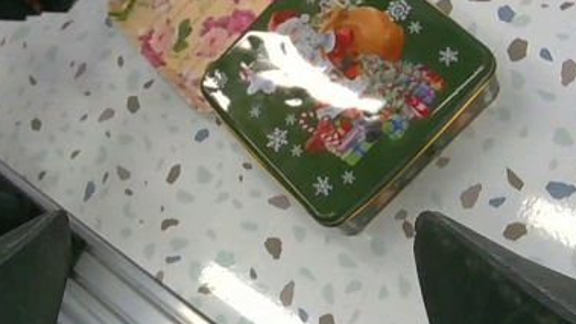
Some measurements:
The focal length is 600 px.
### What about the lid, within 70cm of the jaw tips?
yep

